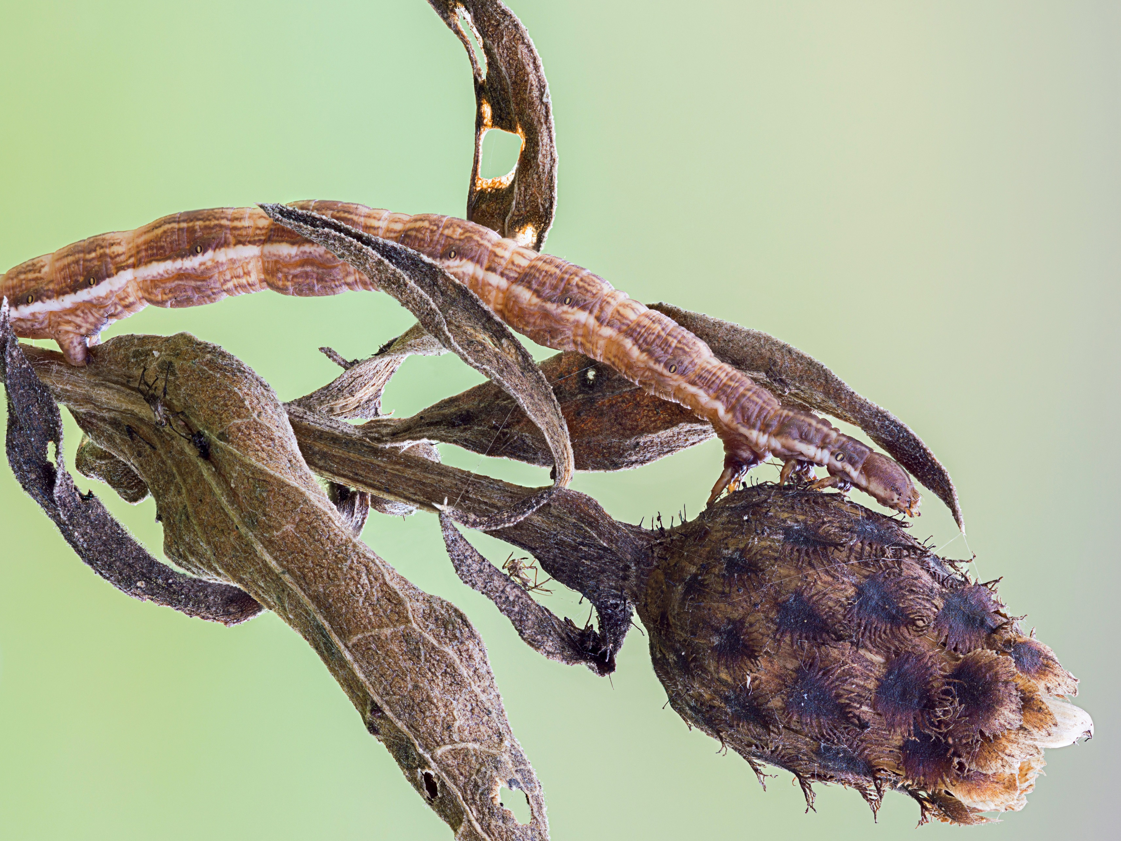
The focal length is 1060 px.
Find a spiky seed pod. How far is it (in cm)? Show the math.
Position in the image: (853, 654)
Edges: (660, 560), (1063, 744)
Size in pixels = sqrt((1063 - 660)^2 + (744 - 560)^2) = 443 px
Real size ≈ 1.5 cm
Depth = focal length * real size / size in pixels = 1060 * 1.5 / 443 = 3.6 cm
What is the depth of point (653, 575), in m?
0.039
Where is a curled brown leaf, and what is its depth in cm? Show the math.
Position in the image: (585, 408)
Edges: (363, 427), (705, 422)
Size in pixels = sqrt((705 - 363)^2 + (427 - 422)^2) = 342 px
Real size ≈ 1.5 cm
Depth = focal length * real size / size in pixels = 1060 * 1.5 / 342 = 4.6 cm
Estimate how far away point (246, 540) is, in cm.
3.8
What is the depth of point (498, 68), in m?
0.048
